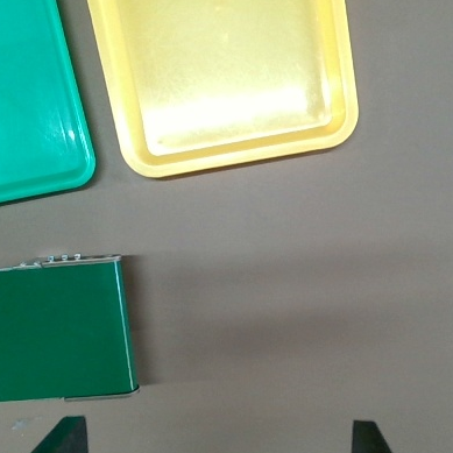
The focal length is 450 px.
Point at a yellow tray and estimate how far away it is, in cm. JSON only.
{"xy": [225, 76], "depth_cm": 50.2}
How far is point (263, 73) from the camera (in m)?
0.502
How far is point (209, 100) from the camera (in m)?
0.507
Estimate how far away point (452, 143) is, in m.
0.517
